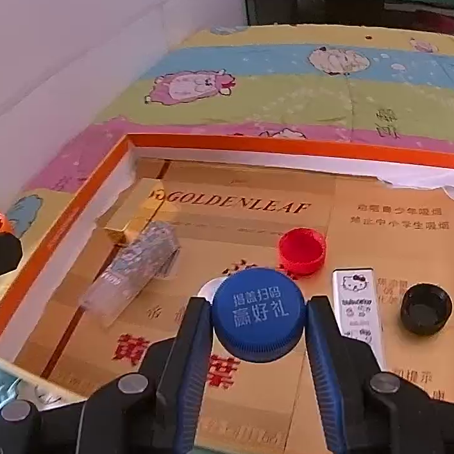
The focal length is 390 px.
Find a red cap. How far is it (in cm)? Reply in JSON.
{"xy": [302, 249], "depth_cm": 25.3}
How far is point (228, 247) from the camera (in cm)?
27.0
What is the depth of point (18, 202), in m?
0.336
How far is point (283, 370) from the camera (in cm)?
20.0
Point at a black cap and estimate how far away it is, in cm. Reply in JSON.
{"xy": [424, 308], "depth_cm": 21.1}
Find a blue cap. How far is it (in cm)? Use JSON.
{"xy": [259, 313], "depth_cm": 11.5}
